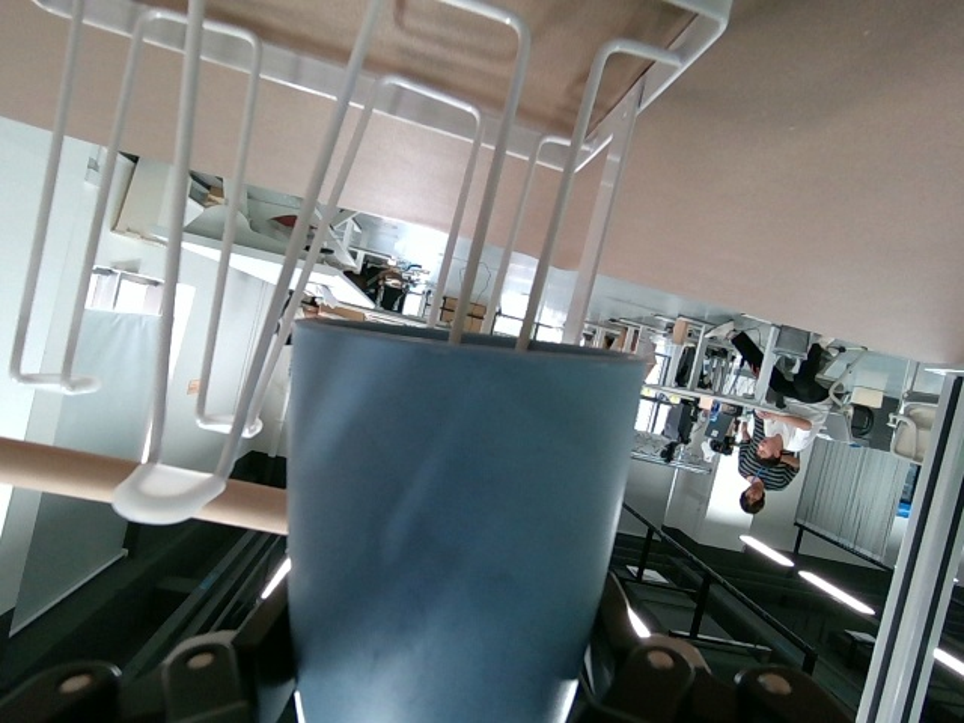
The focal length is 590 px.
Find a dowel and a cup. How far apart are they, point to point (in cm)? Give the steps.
Dowel: pixel (61, 469), depth ≈ 17.4 cm
Cup: pixel (454, 514), depth ≈ 9.8 cm
Offset across the image ≈ 12.3 cm
Depth offset = 17.4 - 9.8 = 7.6 cm
Total distance = √(offset across the image² + depth offset²) = √(12.3² + 7.6²) = 14.5 cm
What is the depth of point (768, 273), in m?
0.421
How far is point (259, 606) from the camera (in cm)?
13.2
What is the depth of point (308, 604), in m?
0.113
